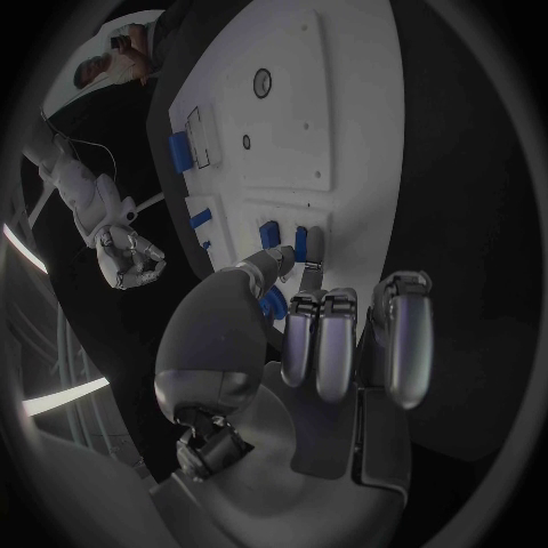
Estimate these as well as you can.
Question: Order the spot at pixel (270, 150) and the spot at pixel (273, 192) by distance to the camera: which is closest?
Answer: The spot at pixel (270, 150).

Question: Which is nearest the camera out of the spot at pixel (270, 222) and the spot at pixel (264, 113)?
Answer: The spot at pixel (264, 113).

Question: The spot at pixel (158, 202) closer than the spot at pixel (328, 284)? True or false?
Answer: False.

